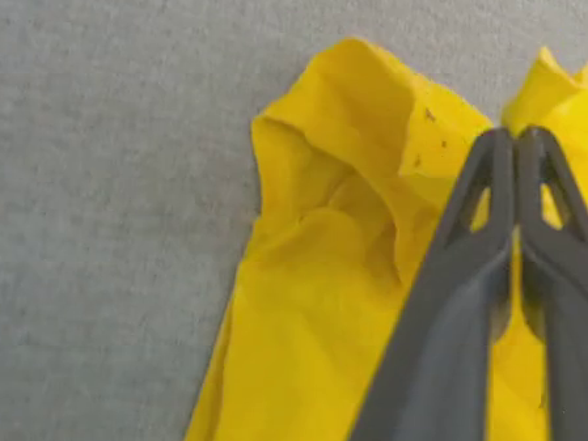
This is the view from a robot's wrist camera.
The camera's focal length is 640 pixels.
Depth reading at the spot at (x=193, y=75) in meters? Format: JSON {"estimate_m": 0.216}
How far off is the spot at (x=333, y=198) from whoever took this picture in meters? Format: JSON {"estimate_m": 0.214}
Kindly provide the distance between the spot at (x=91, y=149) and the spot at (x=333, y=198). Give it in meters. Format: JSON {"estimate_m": 0.070}
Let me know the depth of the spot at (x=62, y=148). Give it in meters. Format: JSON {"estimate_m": 0.200}
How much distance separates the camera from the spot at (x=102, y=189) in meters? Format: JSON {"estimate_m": 0.202}
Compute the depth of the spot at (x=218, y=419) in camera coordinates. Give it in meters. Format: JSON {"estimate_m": 0.198}
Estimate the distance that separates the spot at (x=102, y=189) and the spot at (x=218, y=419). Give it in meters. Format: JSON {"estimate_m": 0.071}
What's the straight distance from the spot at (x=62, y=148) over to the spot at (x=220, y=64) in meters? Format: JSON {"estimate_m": 0.052}
